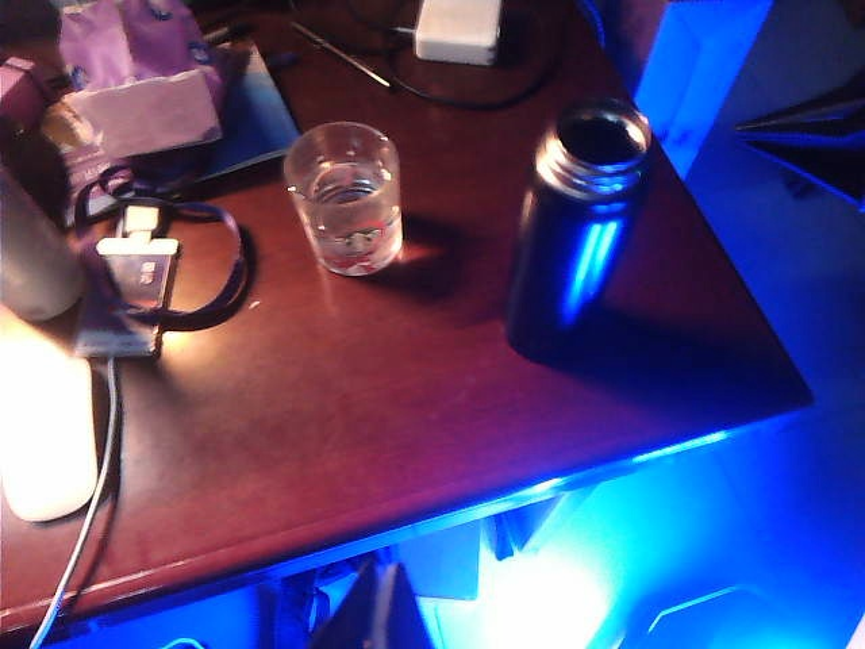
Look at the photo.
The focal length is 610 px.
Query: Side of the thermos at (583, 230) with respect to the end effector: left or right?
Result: Right, that's it.
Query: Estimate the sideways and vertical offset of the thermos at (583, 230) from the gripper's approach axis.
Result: It's 79 mm right and 32 mm down in the gripper's frame.
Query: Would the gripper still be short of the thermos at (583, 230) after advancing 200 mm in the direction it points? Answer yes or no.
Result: Yes.
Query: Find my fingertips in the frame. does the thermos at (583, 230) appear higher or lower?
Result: The thermos at (583, 230) is higher in the frame.
